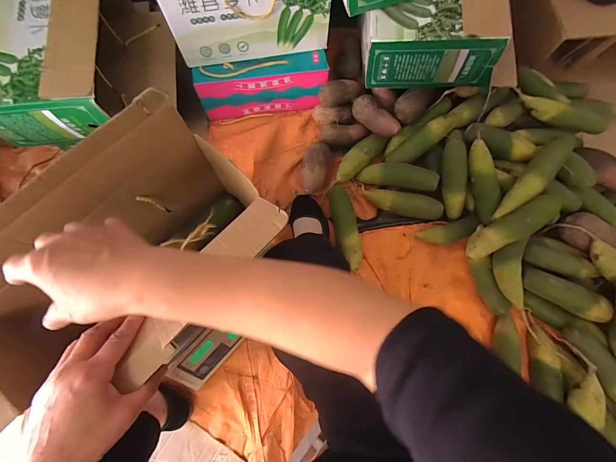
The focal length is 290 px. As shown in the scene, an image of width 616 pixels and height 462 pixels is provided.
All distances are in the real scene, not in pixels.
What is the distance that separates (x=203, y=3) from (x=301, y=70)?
9.94 inches

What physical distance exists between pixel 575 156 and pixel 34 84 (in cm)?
113.8

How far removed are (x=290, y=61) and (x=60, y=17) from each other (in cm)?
47.3

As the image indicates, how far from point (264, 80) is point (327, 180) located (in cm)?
29.7

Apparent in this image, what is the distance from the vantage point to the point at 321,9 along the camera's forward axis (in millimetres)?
653

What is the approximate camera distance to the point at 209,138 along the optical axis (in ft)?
2.79

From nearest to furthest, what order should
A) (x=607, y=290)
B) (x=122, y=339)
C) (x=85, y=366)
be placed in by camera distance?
(x=85, y=366), (x=122, y=339), (x=607, y=290)

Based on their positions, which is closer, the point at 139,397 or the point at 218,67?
the point at 139,397

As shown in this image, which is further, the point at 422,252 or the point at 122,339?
the point at 422,252

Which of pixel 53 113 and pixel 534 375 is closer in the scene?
pixel 53 113

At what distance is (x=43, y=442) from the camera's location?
0.24 metres

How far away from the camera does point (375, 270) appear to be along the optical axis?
734mm

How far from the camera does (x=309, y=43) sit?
0.72 m

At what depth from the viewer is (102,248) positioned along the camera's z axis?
223 millimetres

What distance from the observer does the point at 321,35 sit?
709mm

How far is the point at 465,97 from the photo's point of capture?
77.1 centimetres

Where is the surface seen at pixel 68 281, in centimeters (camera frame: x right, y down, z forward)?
(-16.7, 3.5, 20.5)

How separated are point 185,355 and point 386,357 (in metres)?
0.56

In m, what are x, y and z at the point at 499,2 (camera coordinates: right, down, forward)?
(0.393, -0.471, 0.606)

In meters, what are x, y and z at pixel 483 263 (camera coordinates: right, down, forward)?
(0.416, 0.078, 0.700)

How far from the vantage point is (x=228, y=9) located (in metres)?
0.62

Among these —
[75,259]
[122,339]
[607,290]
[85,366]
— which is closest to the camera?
[75,259]

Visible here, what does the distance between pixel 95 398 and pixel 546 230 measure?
924 millimetres
